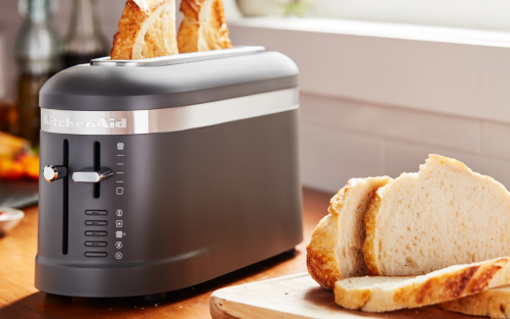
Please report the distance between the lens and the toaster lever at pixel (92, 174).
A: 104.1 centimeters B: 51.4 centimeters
A
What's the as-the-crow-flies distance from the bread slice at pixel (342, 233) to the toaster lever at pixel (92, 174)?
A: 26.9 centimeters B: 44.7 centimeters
A
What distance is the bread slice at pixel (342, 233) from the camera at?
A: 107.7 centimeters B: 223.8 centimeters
A
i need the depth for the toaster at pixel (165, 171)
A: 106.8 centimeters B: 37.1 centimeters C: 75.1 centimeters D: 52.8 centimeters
A
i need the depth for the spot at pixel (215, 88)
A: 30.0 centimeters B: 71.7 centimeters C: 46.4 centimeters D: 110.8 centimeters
D
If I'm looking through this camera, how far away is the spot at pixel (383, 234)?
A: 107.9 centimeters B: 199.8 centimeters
A
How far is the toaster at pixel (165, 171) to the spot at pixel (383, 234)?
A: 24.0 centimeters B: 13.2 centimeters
A
